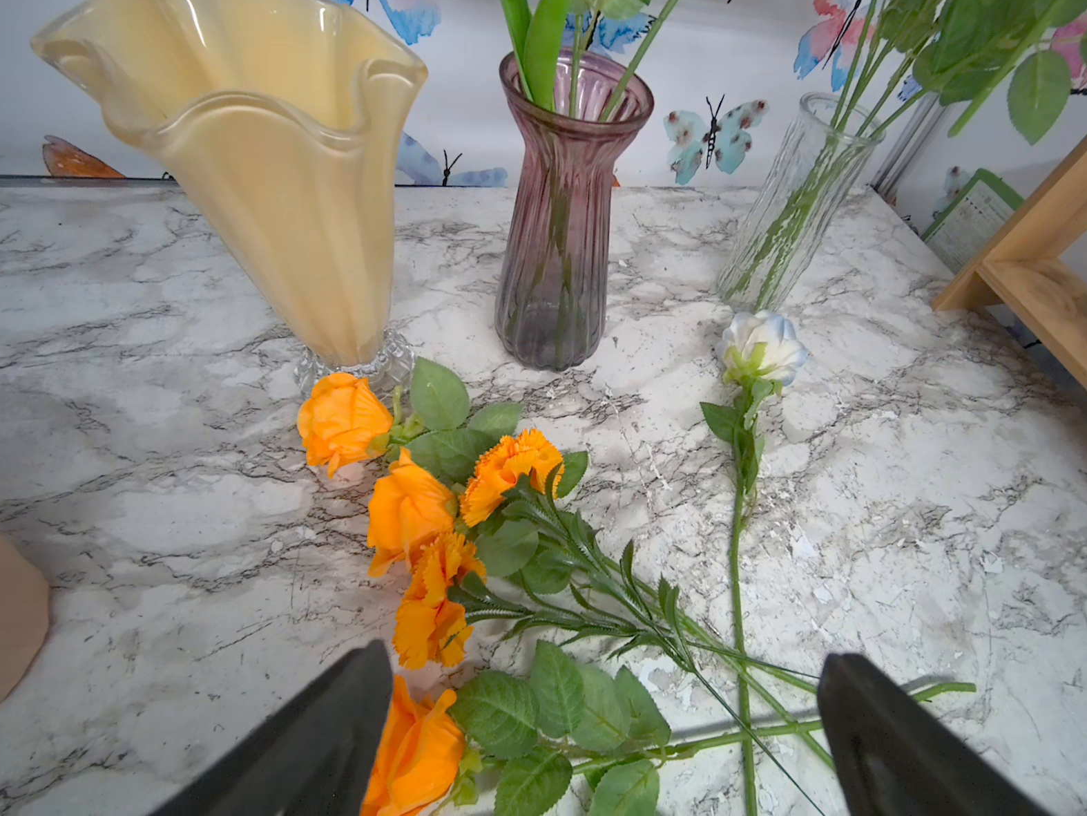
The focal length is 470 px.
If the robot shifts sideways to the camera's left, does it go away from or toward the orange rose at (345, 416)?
Toward

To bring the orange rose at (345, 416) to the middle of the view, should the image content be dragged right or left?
Right

